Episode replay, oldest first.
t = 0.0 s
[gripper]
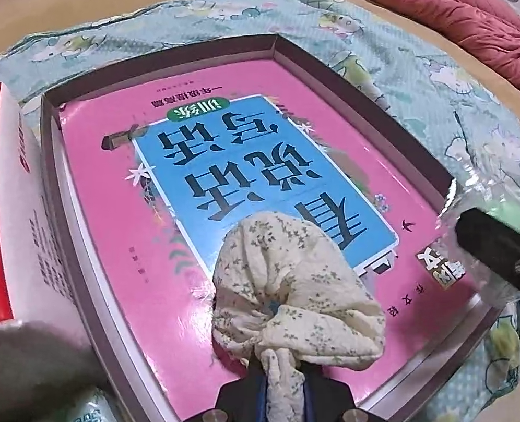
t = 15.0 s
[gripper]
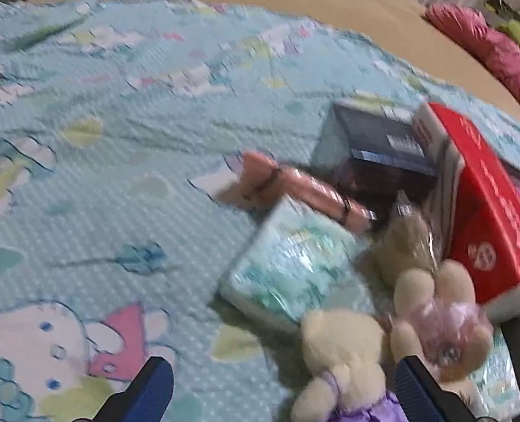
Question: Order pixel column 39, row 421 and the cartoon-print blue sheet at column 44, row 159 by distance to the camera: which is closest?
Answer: Pixel column 39, row 421.

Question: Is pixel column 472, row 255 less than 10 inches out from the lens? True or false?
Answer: True.

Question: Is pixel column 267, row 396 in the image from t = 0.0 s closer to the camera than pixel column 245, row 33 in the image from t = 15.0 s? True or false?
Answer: True.

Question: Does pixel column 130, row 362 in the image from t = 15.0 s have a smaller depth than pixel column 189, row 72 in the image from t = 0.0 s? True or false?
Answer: True.

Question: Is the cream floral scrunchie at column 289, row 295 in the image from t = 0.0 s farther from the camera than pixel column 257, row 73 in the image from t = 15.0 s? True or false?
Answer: False.

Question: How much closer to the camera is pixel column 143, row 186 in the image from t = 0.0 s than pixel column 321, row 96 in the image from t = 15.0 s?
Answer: 6.6 inches.

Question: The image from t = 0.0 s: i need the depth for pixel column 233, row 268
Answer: 5.0 inches.

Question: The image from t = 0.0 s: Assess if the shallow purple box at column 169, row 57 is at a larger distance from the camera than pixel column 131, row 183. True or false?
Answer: True.

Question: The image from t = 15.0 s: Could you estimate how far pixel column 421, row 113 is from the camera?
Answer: 9.6 inches.

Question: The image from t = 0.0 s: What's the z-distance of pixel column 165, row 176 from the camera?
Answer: 7.7 inches.

